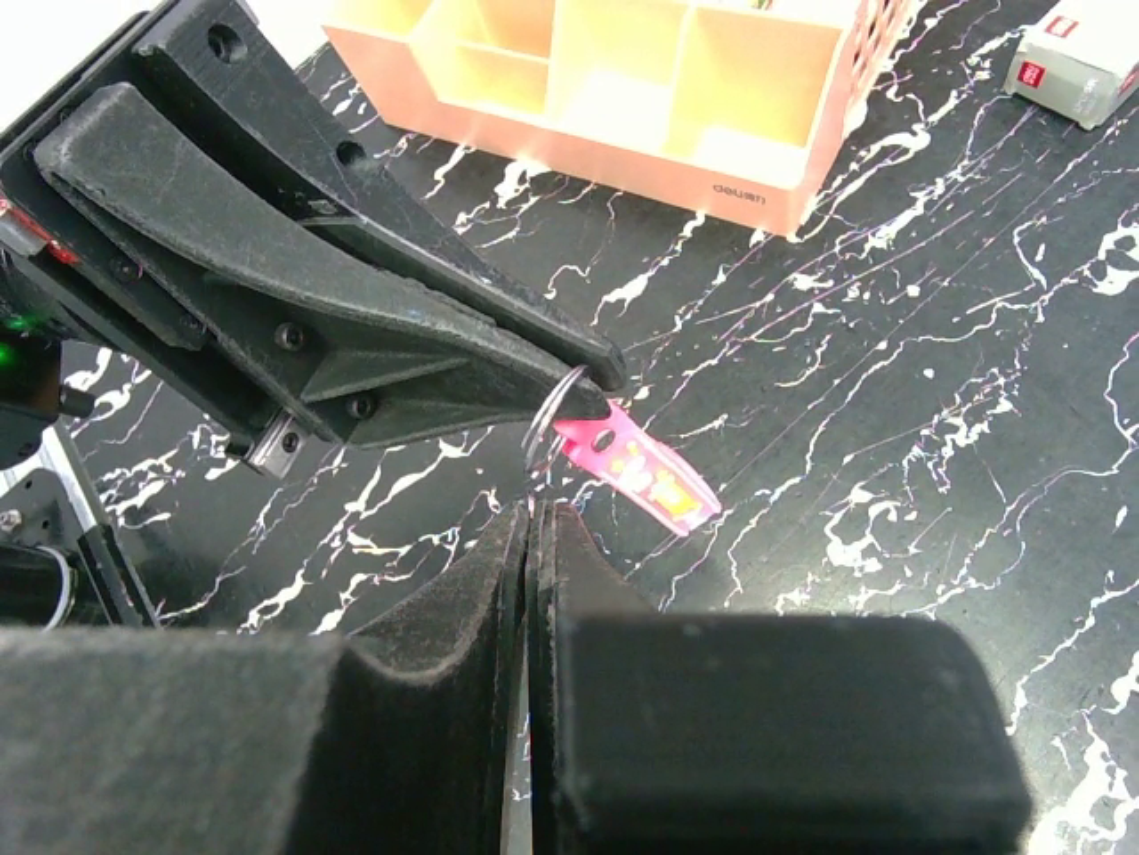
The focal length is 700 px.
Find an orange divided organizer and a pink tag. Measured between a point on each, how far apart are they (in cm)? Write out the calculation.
Orange divided organizer: pixel (714, 107), depth: about 42.1 cm
Pink tag: pixel (611, 446), depth: about 19.0 cm
Difference across the image: about 21.4 cm
Depth difference = 42.1 - 19.0 = 23.1 cm
Distance = sqrt(difference across the image^2 + depth difference^2) = sqrt(21.4^2 + 23.1^2) = 31.5 cm
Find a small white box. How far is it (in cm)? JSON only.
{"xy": [1077, 61], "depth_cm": 35.8}
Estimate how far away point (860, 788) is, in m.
0.029
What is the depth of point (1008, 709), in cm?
3.1
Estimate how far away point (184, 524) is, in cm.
44.3
